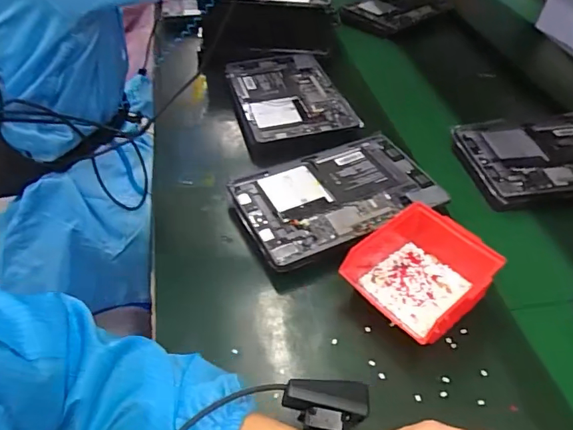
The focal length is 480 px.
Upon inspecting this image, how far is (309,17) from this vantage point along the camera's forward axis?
0.871 meters

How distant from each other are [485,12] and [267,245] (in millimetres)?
1168

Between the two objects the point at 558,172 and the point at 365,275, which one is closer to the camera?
the point at 365,275

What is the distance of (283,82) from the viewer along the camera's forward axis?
85.5 centimetres

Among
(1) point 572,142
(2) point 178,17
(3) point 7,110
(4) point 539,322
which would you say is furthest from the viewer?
(2) point 178,17

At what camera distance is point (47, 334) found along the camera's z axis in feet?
1.141

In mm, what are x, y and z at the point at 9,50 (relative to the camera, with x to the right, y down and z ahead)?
(-360, -213, 628)

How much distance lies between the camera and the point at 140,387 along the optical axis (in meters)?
0.404

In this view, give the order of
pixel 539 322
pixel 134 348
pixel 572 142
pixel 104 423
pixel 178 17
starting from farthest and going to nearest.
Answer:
pixel 178 17 → pixel 572 142 → pixel 539 322 → pixel 134 348 → pixel 104 423

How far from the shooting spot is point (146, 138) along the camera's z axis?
0.824 m

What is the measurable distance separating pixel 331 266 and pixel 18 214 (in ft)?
1.720

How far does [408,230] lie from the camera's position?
594 millimetres

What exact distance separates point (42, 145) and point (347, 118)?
0.454 m

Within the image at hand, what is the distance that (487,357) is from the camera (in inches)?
19.62

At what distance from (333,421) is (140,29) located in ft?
3.776

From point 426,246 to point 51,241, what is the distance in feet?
1.925

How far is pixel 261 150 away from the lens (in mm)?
727

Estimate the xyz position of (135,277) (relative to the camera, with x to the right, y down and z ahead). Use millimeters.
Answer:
(-257, 106, 820)

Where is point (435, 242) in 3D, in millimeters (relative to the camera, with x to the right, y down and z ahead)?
(188, 35, 605)

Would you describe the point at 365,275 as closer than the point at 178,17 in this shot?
Yes

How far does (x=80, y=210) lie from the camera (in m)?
0.764

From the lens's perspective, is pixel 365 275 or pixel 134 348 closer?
pixel 134 348
